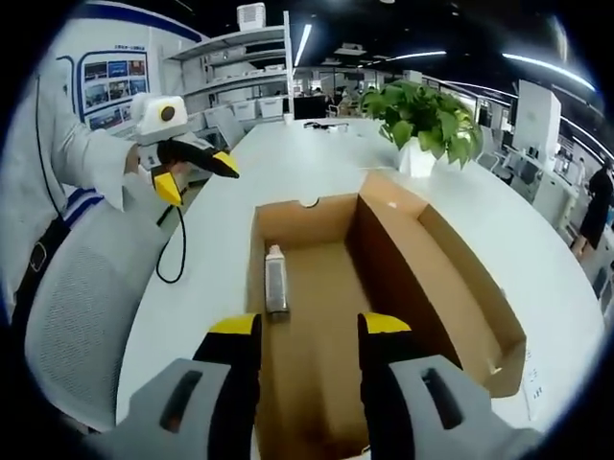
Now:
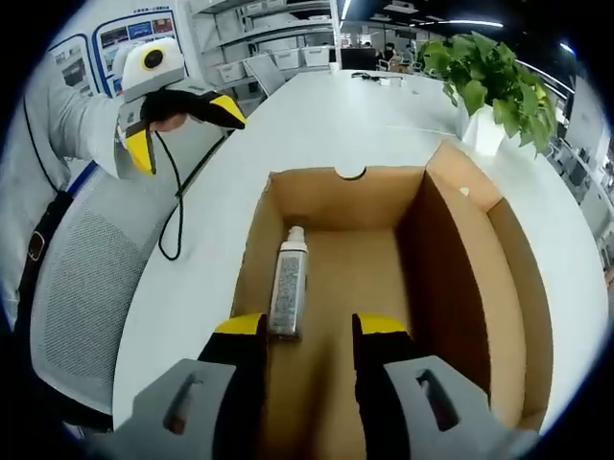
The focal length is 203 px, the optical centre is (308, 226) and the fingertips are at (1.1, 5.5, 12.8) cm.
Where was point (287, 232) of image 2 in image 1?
[268, 249]
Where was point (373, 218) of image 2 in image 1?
[329, 232]
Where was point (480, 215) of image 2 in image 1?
[410, 220]
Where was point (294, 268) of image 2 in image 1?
[278, 270]
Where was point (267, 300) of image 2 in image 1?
[261, 301]
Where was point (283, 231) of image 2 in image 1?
[265, 249]
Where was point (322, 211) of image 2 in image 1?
[292, 231]
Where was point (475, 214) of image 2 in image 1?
[406, 220]
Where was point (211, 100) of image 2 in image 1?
[213, 154]
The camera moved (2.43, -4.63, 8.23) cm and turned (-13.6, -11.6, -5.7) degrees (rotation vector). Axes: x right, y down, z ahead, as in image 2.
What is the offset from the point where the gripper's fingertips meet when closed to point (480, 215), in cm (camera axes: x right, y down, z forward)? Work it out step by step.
Match in image 1: (410, 220)
Lens distortion: too large to triangulate
Depth ≈ 18.0 cm
Right of the camera ≈ 20.8 cm
Down from the camera ≈ -1.4 cm
Offset = (right, down, depth) − fingertips = (20.8, -1.4, 18.0) − (1.1, 5.5, 12.8) = (19.7, -6.9, 5.2) cm
If I closed now, would that point be between the fingertips? no
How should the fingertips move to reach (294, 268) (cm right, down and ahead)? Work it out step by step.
Match in image 1: (278, 270)
Lens distortion: small
With the camera's turn undone = (278, 270) rotated by (13.6, 11.6, 5.7) degrees = (318, 220)
Parallax in y = 220 − 268 = -48 px
Pixels from centre = 220 − 226 = -6 px
Depth = (focal length × move down − pixels from centre × move ahead) ÷ parallax = (203 × (-4.63) − (-6) × 8.23) ÷ (-48) = (-939.89 − (-49.38)) ÷ (-48) = -890.51 ÷ (-48) = 18.6 cm
Right of the camera = (x − centre x) × depth ÷ focal length = (294 − 308) × 18.6 ÷ 203 = -1.3 cm
Down from the camera = (y − centre y) × depth ÷ focal length = (268 − 226) × 18.6 ÷ 203 = 3.8 cm
Offset = (right, down, depth) − fingertips = (-1.3, 3.8, 18.6) − (1.1, 5.5, 12.8) = (-2.4, -1.7, 5.8) cm
If I closed now, would that point be between the fingertips? no
